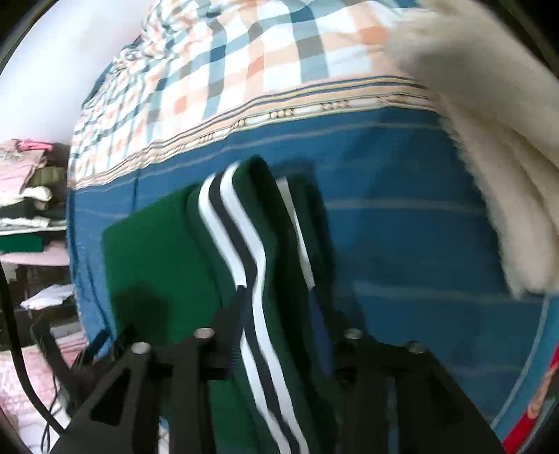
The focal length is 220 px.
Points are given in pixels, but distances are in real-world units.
Operator: How far apart, point to point, are point (x=391, y=205) and point (x=177, y=257)? No need to be exact.
Robot: Somewhere around 18 cm.
Operator: Can you tell how far point (x=226, y=317) is from the camera? No need to be exact.
Robot: About 9 cm.
Operator: what depth is point (x=391, y=205) at
No need to be exact.
Robot: 14 cm from the camera.
Operator: Could you figure out which of point (x=392, y=270) and point (x=177, y=257) is farther away?
Robot: The farther one is point (x=177, y=257).
